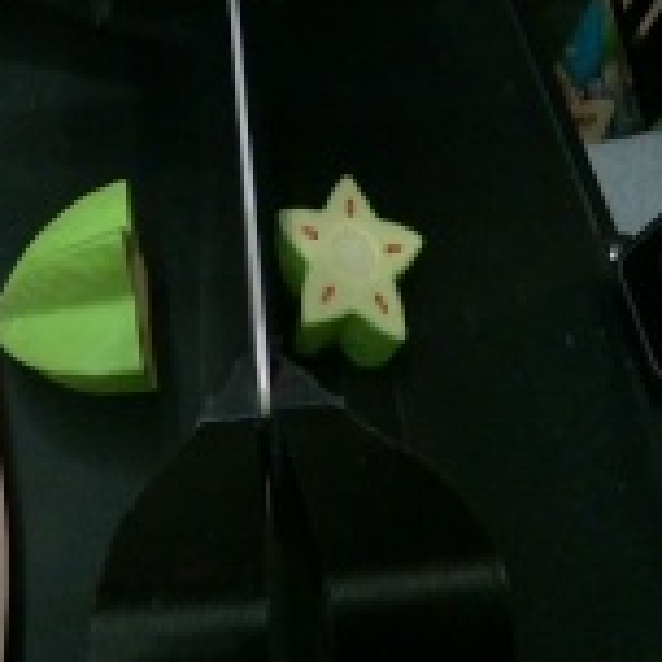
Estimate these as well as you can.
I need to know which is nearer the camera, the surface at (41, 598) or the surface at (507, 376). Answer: the surface at (41, 598)
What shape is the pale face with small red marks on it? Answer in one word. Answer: Star
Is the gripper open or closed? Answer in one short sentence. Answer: The gripper looks closed.
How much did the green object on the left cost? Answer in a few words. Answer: Can't tell from the photo.
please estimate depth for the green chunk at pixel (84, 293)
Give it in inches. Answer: 7.2 inches
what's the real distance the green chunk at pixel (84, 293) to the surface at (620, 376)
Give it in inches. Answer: 8.0 inches
